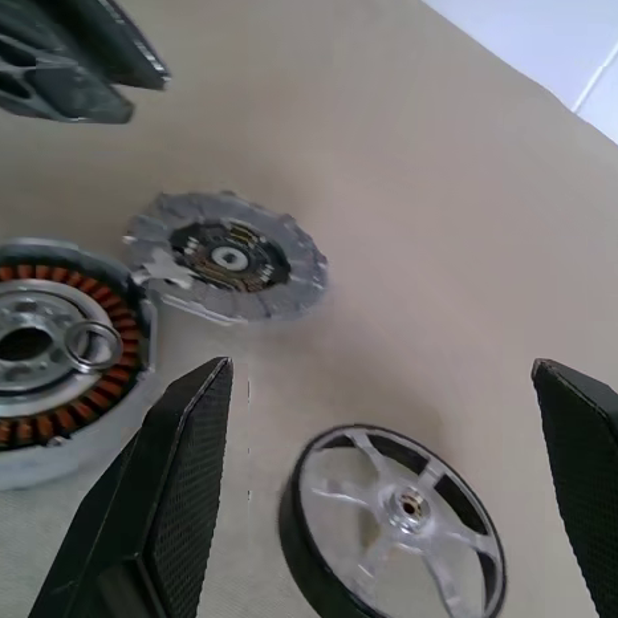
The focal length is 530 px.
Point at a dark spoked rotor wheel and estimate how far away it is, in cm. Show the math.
Pixel: (426, 512)
Endpoints: (279, 521), (491, 521)
Apparent size = 491 - 279 = 212 px
Real size ≈ 7.5 cm
Depth = focal length * real size / apparent size = 530 * 7.5 / 212 = 18.8 cm
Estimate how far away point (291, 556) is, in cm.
17.6
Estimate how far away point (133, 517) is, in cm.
6.4
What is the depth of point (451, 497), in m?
0.196
